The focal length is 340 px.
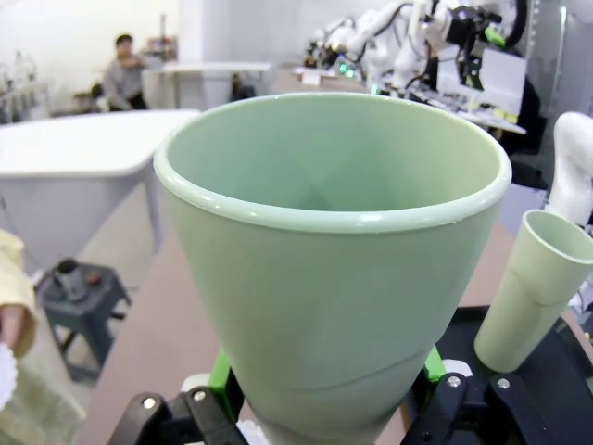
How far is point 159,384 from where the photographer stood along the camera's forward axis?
0.273 m

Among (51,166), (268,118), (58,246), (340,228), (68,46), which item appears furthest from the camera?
(68,46)

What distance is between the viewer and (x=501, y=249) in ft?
1.633

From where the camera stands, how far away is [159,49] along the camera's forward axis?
11.112ft

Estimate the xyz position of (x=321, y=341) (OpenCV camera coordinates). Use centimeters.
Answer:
(0.5, 2.2, 6.4)

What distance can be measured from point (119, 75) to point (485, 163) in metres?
3.402

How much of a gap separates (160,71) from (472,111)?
2.631 metres

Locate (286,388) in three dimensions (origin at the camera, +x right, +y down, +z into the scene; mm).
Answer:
(-2, 41, 80)

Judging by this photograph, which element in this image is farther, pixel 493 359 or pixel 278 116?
pixel 493 359

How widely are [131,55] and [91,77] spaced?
78.77 inches

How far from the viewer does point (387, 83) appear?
7.168 ft

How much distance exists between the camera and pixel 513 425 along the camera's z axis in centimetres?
6.8

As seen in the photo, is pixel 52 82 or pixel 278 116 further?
pixel 52 82

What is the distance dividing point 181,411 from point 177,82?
3732 mm

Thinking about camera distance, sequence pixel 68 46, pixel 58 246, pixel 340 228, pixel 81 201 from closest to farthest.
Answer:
pixel 340 228
pixel 58 246
pixel 81 201
pixel 68 46

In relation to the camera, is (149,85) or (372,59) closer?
(372,59)

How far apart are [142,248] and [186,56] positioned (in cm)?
225.5

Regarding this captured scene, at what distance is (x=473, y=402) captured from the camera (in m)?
0.083

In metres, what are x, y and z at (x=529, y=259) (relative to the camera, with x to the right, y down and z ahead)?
(0.198, 0.026, 0.238)

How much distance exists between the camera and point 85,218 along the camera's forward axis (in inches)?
79.56

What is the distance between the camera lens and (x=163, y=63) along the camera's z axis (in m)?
2.924

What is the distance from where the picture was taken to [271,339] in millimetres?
67

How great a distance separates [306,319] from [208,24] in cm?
378.1
